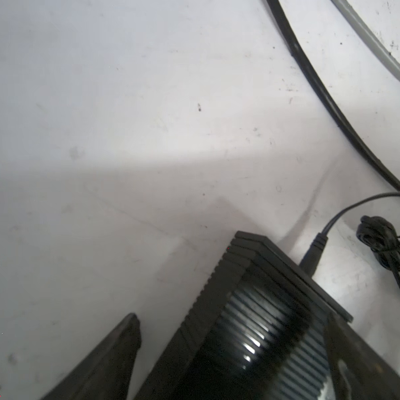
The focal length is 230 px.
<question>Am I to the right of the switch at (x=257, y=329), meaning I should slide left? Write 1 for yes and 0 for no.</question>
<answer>0</answer>
